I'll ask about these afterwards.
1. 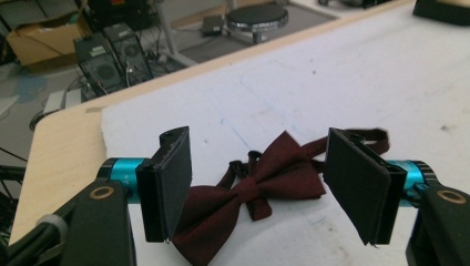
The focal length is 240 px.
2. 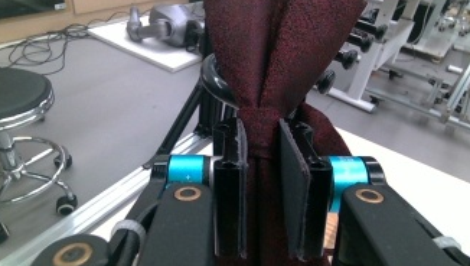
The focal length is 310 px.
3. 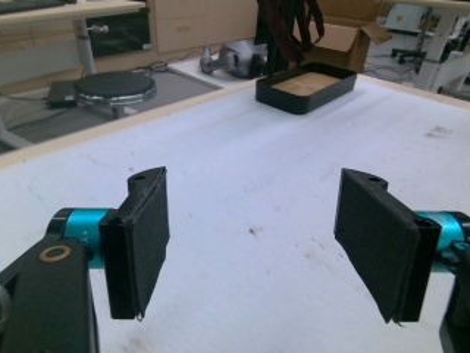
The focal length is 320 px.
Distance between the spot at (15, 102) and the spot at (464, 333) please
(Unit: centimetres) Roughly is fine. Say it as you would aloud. two hundred fifty centimetres
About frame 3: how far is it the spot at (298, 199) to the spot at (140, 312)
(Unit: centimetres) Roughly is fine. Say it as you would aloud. twenty-six centimetres
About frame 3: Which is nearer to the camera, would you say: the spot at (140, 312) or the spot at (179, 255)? the spot at (140, 312)
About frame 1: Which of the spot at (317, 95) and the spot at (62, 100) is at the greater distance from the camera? the spot at (62, 100)
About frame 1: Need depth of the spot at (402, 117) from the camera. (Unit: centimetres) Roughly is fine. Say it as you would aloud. twenty-five centimetres
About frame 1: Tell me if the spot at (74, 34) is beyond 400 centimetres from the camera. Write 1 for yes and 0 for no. 0
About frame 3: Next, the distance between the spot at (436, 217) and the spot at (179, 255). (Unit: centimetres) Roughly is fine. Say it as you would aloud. twenty centimetres
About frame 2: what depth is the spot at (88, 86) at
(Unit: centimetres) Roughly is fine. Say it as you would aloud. one hundred seventy-two centimetres
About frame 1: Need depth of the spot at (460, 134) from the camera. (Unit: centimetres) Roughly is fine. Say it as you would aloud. twenty-two centimetres
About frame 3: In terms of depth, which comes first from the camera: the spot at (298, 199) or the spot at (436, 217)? the spot at (436, 217)
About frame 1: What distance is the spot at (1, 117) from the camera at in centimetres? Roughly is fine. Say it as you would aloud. one hundred fifty-three centimetres
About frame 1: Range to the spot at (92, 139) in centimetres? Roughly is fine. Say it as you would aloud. thirty-one centimetres
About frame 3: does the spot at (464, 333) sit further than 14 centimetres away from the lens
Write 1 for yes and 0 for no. 0
